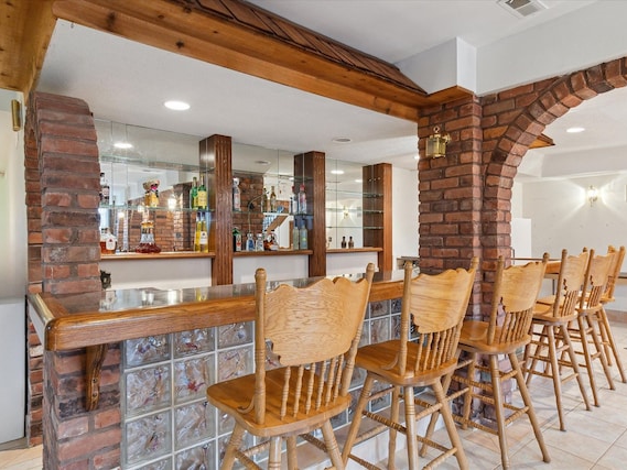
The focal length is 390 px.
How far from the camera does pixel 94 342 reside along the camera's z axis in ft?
3.75

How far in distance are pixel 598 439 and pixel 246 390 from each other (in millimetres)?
2281

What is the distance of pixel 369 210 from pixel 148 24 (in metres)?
3.79

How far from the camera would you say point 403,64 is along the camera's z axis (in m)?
2.59

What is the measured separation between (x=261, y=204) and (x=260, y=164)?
1.37 feet

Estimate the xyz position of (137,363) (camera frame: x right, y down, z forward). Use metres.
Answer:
(-0.68, 0.49, 1.51)

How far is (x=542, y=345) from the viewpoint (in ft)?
9.22

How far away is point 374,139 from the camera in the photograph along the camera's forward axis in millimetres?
3535

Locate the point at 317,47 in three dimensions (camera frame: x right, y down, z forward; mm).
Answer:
(24, -979, 2053)

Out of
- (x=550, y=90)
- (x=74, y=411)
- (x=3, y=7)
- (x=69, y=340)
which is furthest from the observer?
(x=550, y=90)

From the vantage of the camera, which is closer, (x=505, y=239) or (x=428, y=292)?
(x=428, y=292)

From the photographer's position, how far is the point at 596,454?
7.16 feet

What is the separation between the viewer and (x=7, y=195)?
19.8 ft

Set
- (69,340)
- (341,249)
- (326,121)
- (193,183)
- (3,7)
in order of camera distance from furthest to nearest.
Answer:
(341,249)
(193,183)
(326,121)
(3,7)
(69,340)

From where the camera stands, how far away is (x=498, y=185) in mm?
2469

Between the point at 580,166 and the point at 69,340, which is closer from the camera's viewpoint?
the point at 69,340

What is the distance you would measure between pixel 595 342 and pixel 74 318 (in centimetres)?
368

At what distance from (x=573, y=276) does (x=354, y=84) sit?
188cm

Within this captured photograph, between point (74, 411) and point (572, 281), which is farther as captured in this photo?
point (572, 281)

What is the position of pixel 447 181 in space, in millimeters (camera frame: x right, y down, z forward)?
(899, -361, 2619)

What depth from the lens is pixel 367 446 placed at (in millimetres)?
2069

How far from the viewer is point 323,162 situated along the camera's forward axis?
4250mm

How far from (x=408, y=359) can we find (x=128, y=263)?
7.64ft
